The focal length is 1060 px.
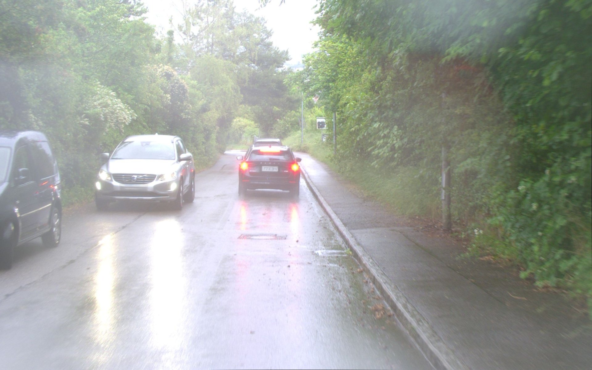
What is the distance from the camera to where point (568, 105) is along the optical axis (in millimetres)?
9936

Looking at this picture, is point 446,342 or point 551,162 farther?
point 551,162

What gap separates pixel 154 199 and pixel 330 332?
14213 mm

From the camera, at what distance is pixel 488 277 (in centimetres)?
1149

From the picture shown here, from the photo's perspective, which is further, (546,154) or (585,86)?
(546,154)

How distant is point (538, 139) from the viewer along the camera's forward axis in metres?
11.1

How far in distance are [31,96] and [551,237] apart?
11599mm

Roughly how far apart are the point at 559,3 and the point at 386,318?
3187 mm

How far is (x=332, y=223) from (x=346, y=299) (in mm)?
10412

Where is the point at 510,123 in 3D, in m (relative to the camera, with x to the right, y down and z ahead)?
(2.60, -0.69, 12.73)

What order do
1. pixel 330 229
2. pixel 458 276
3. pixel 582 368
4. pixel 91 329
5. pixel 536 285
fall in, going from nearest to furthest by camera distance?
pixel 582 368, pixel 91 329, pixel 536 285, pixel 458 276, pixel 330 229

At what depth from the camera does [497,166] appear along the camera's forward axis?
11.4 meters

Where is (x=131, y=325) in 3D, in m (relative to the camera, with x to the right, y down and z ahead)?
(-1.39, 1.22, 9.01)

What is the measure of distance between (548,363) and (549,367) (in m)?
0.11

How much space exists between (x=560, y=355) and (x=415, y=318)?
1910mm

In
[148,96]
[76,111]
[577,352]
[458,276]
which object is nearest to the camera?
[577,352]

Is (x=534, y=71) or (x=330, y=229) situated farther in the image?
(x=330, y=229)

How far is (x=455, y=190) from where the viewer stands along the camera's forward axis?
16509 millimetres

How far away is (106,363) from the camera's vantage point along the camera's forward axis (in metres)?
7.36

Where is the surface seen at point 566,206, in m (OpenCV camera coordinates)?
(2.65, 0.24, 10.28)

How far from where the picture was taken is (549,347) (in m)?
7.44

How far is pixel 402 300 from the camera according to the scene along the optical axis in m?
10.0

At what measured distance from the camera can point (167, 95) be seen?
3584cm
